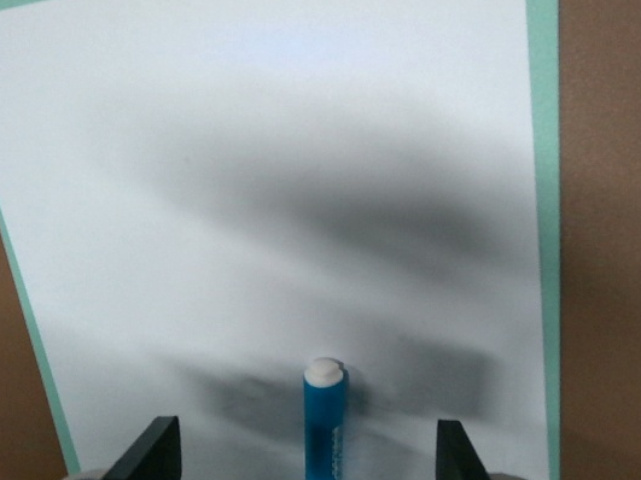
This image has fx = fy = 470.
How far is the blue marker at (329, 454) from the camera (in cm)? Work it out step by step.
Physical span ≈ 1.4 cm
Edges: (306, 454), (342, 454)
Span in the image = 342 − 306 = 36 px
Distance from the camera = focal length × physical span ÷ span in the image = 470 × 1.4 ÷ 36 = 18.3 cm
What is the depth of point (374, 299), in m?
0.179
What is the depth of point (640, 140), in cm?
15.4
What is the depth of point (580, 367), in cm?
17.6
